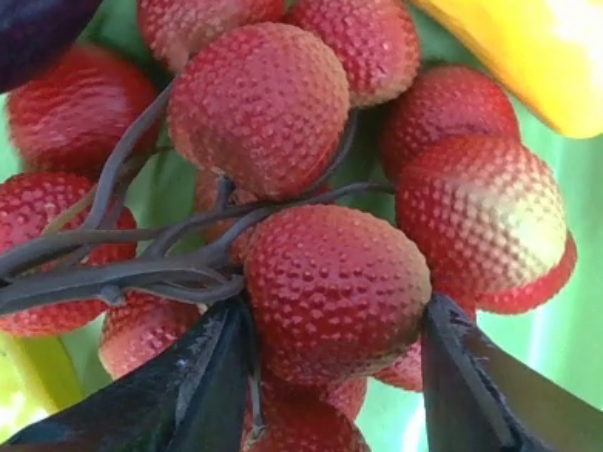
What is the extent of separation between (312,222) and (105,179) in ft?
0.144

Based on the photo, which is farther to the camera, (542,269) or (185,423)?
(542,269)

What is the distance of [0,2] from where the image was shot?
131mm

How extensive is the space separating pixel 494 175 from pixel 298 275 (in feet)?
0.166

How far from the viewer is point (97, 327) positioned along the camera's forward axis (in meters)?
0.190

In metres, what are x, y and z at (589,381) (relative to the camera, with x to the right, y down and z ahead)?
(0.089, 0.048, 0.201)

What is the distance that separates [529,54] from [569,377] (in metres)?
0.110

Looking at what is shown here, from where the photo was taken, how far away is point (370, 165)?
7.34 inches

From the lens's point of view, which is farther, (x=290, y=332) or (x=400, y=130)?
(x=400, y=130)

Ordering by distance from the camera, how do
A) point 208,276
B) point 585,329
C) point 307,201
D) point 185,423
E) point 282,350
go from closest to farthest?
point 185,423
point 282,350
point 208,276
point 307,201
point 585,329

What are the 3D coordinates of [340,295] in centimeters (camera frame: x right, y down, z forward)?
(0.7, 1.3, 12.1)

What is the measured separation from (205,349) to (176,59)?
0.078m

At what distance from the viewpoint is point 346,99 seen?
144mm

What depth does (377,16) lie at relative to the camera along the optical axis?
0.153 meters

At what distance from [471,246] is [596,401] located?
0.092 meters

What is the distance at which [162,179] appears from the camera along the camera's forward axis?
0.627ft

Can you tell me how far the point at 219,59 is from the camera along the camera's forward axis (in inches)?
5.37

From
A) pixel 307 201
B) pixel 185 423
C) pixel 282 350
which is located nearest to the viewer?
pixel 185 423

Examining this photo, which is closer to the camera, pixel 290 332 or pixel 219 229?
pixel 290 332

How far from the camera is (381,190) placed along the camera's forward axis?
169 mm

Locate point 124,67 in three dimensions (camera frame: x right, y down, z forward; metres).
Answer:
(-0.042, -0.038, 0.162)

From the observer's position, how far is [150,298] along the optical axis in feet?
0.496
